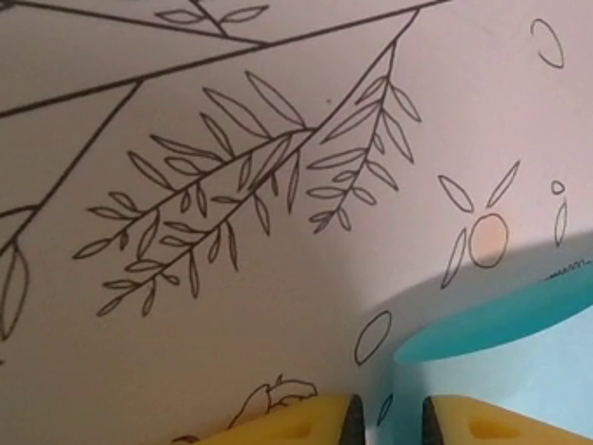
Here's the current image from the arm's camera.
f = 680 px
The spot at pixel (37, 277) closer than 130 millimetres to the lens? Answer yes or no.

Yes.

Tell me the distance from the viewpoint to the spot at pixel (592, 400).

Approximately 131 millimetres.

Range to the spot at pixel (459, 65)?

Close to 97 millimetres.

